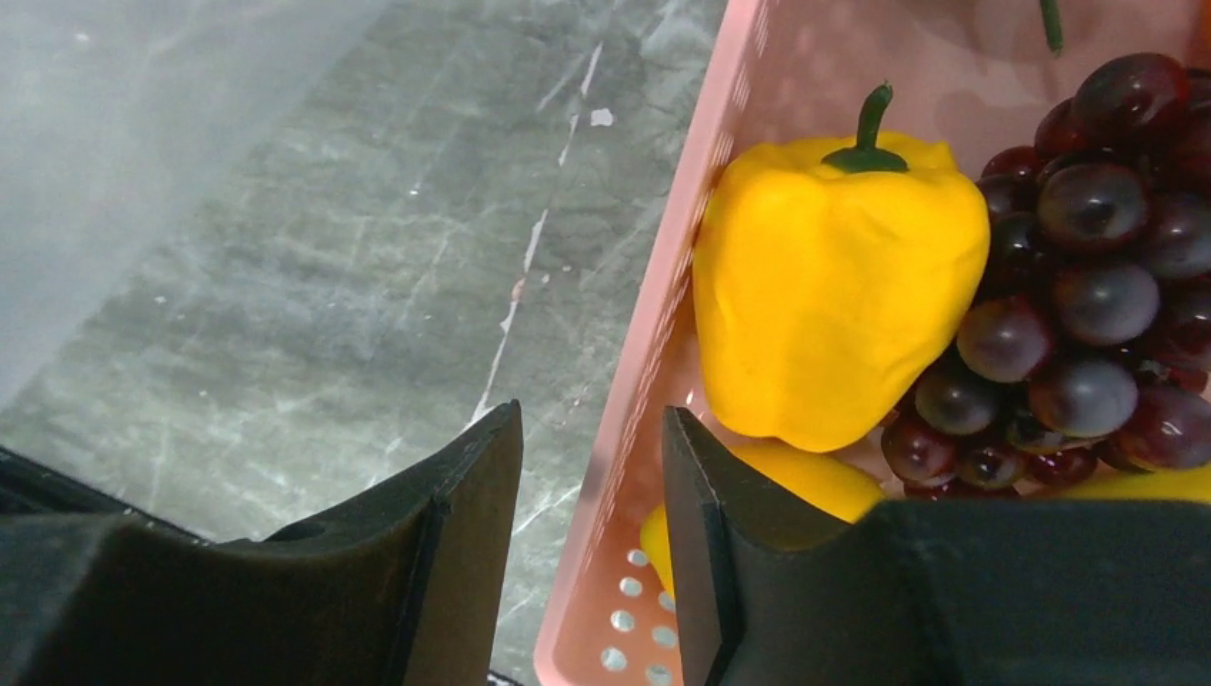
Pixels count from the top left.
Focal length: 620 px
Q1. Camera distance of the yellow pepper at [843, 246]? I need it in centimetres. Digits only.
A1. 14.2

Q2. Which lies at a shorter distance from the camera: the dark reddish fruit at [1133, 96] or the pink basket at [804, 56]?
A2. dark reddish fruit

Q3. gripper aperture needed for the yellow pepper at [843, 246]? I need it in centimetres. Digits only.
A3. 8.9

